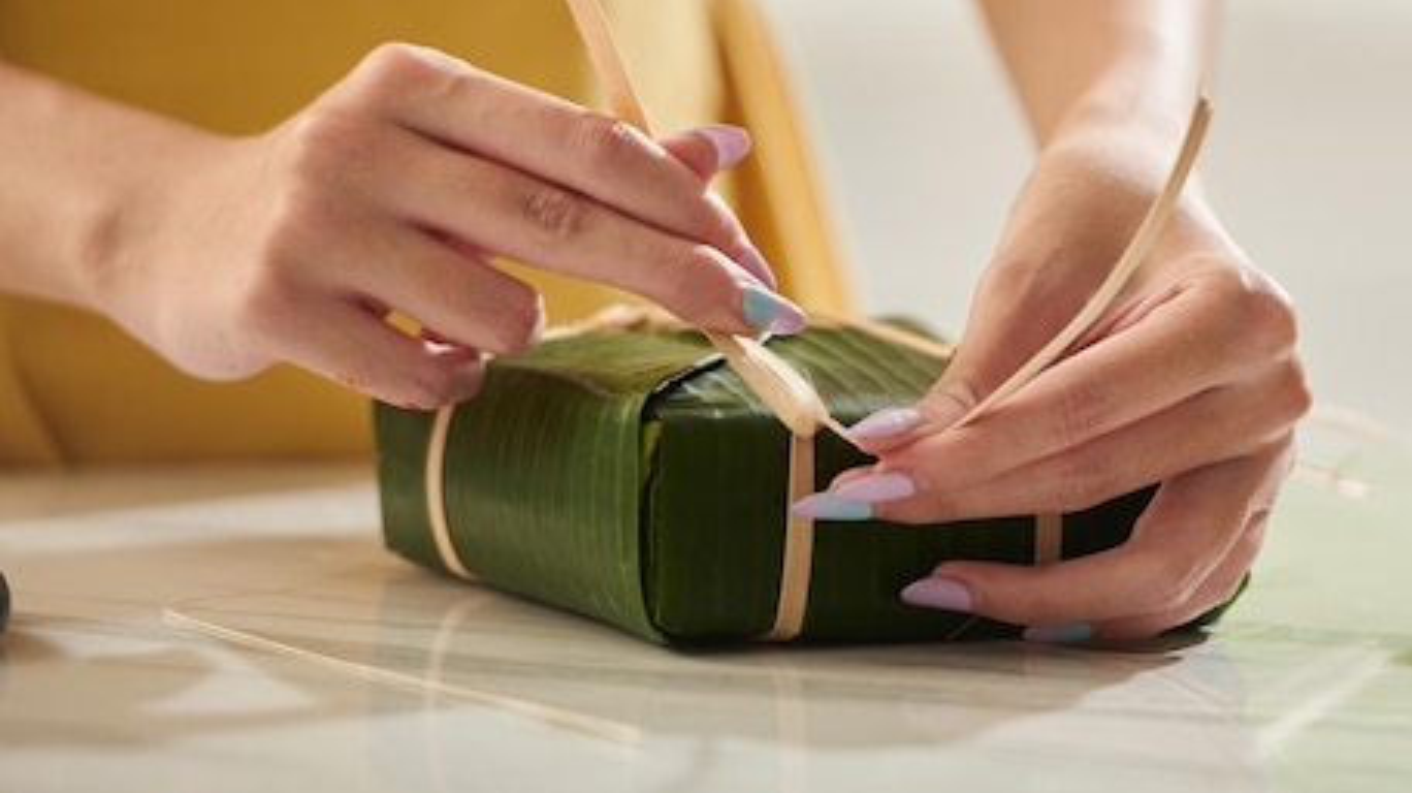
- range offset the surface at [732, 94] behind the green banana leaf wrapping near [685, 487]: 19.3 inches
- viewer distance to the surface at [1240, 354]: 42.1 inches
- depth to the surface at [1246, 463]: 42.8 inches
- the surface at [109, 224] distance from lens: 44.7 inches
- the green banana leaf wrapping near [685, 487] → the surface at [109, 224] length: 7.6 inches
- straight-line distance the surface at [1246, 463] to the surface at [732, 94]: 18.6 inches
